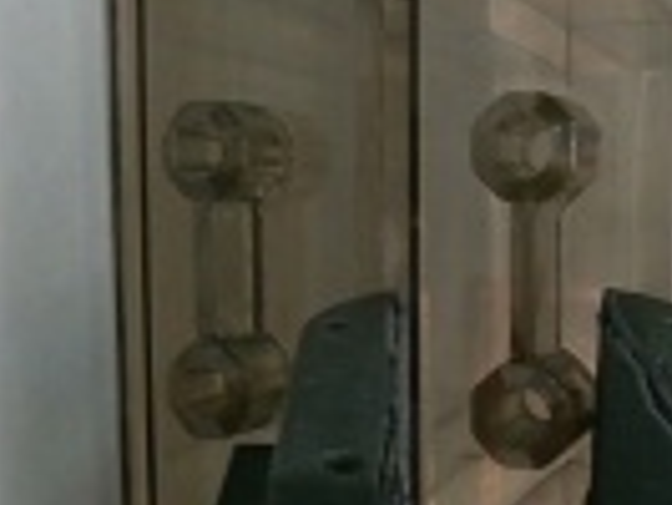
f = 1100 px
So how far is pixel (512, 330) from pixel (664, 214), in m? 0.016
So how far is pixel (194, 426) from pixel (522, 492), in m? 0.038
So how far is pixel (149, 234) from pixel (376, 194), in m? 0.027
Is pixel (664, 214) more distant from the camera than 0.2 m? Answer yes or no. No.
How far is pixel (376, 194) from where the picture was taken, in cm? 11.6
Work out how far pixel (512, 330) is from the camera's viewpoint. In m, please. 0.092
